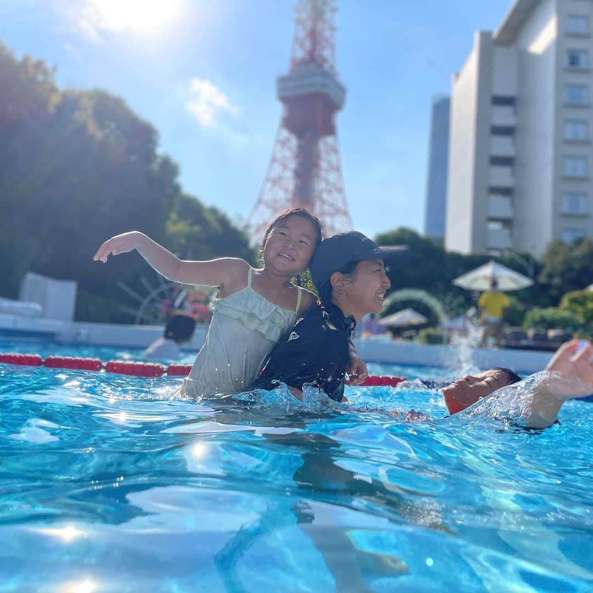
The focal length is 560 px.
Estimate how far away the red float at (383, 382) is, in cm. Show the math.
Edges: (364, 380), (406, 381)
Physical size ≈ 31.9 cm
Size in pixels = √((406 − 364)² + (381 − 380)²) = 42 px
Depth = focal length × physical size / size in pixels = 560 × 31.9 / 42 = 425.3 cm
